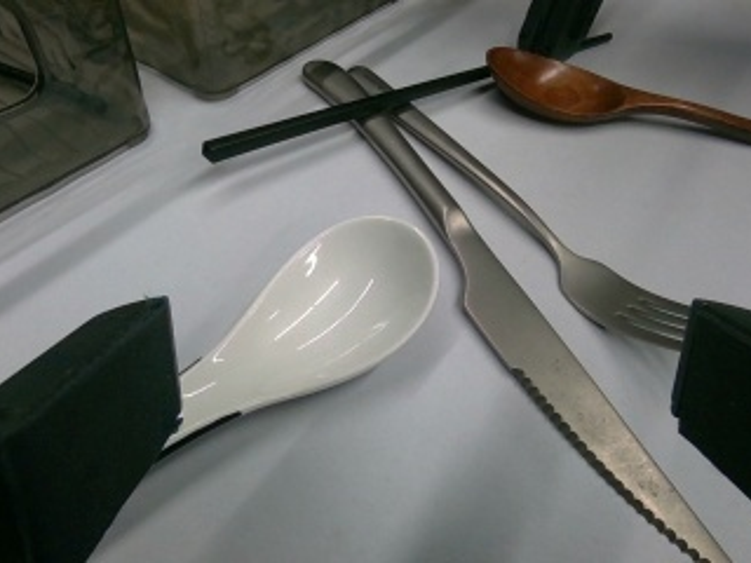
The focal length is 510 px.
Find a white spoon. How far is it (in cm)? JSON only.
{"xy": [343, 303], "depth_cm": 14.0}
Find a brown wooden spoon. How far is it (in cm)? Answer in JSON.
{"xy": [555, 87], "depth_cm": 21.9}
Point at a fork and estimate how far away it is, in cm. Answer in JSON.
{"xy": [630, 310], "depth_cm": 16.1}
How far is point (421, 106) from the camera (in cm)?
22.3
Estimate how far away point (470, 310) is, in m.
0.155
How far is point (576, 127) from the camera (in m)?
0.227
